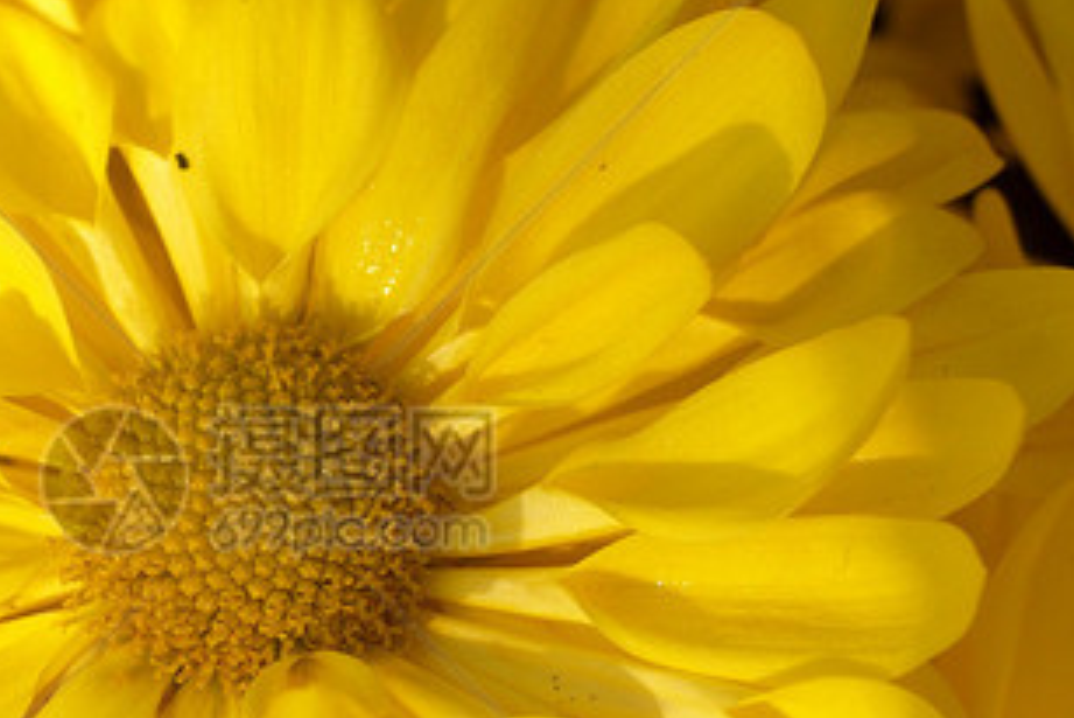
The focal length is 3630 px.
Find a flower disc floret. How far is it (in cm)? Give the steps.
Pixel: (267, 509)
Opposite edges: (201, 681), (330, 344)
Span in pixels = √((330 − 201)² + (681 − 344)²) = 361 px
Real span ≈ 1.6 cm
Depth = focal length × real span / span in pixels = 3630 × 1.6 / 361 = 16.1 cm
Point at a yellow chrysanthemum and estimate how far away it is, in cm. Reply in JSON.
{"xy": [376, 579], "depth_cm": 16.3}
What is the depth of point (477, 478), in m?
0.165
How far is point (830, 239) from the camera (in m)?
0.162
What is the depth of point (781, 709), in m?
0.152
